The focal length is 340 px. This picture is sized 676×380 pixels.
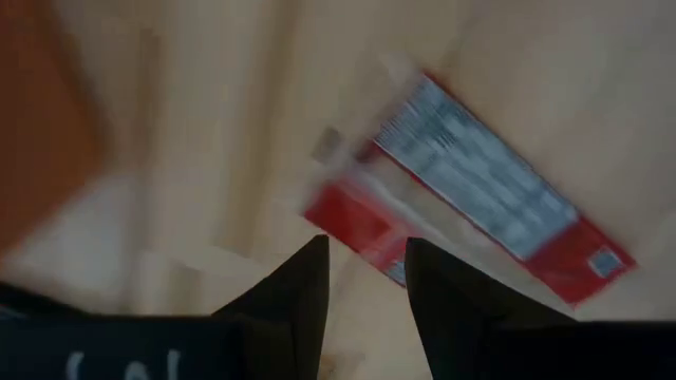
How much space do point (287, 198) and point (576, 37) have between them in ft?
0.544

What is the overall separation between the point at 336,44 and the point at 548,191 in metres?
0.134

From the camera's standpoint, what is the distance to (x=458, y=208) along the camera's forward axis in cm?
19.4

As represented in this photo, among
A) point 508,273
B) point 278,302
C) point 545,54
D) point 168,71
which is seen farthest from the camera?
point 508,273

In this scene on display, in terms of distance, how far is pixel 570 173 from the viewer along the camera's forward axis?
177 mm

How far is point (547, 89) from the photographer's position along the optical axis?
160mm

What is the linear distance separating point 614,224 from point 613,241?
0.45 inches

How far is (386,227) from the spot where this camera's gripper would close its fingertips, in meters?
0.102

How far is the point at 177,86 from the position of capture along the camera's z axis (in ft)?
0.611

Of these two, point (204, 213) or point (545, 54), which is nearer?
point (545, 54)

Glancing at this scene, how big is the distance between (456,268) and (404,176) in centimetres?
11.6

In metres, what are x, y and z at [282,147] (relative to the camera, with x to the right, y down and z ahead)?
(-0.033, -0.026, 0.195)

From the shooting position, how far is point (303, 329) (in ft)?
0.219

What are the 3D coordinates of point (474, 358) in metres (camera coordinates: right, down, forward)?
(0.025, 0.031, 0.063)

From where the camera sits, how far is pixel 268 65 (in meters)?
0.174

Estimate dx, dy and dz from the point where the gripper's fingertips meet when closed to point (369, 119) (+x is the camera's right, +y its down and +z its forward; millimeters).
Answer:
(5, -58, 70)

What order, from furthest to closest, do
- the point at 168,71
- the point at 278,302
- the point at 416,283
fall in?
the point at 168,71 > the point at 416,283 > the point at 278,302

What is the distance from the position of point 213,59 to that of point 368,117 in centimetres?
8.6

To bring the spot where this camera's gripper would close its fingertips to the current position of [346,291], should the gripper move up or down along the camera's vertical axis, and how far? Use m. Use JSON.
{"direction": "down", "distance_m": 0.050}

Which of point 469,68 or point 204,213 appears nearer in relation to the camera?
point 469,68

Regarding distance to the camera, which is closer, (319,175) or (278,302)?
(278,302)

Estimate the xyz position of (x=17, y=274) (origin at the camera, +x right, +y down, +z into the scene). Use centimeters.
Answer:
(-27.1, 6.9, 28.4)

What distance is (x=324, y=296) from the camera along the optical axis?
94 mm

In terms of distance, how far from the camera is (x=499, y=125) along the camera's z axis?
0.171 m

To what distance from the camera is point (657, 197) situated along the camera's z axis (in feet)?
0.579

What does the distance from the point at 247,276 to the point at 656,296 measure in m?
0.261

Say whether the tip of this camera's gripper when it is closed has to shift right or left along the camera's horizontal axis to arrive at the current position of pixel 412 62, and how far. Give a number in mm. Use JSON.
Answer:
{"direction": "right", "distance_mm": 25}
